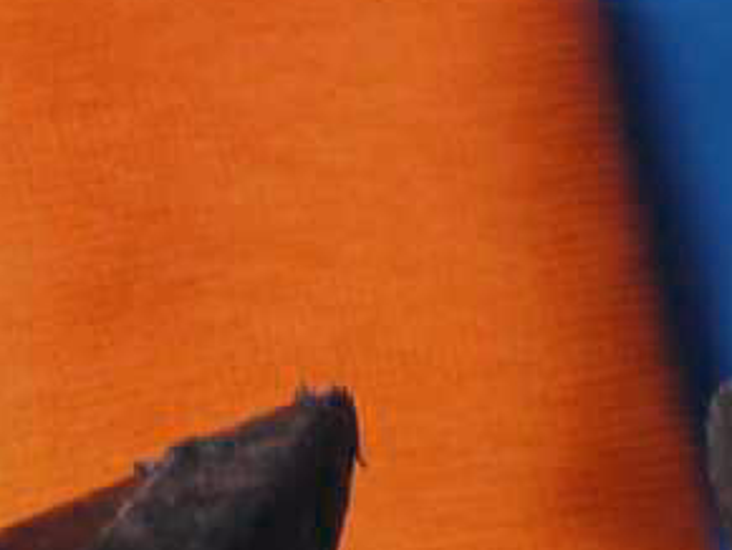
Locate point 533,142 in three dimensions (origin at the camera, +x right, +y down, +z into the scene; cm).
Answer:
(2.2, -1.7, 21.6)

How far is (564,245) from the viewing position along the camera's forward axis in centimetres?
21.5

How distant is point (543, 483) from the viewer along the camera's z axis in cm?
21.4

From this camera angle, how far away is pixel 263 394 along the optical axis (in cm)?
22.0

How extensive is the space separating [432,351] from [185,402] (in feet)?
0.11

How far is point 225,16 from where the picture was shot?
224 mm

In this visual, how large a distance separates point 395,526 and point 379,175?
0.05m

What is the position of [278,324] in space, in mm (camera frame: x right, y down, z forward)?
(-12, 7, 220)

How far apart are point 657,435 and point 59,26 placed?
0.322 feet

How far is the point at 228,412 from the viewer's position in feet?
0.72

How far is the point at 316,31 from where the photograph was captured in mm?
221

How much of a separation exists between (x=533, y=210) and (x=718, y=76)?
3.1 centimetres

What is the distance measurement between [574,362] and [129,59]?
0.07 meters

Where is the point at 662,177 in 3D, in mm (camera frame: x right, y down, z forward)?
(40, -13, 218)

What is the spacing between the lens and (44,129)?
228 mm

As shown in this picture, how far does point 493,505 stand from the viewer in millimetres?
215

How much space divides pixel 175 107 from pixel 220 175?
1.1 cm

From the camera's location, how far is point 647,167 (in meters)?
0.22
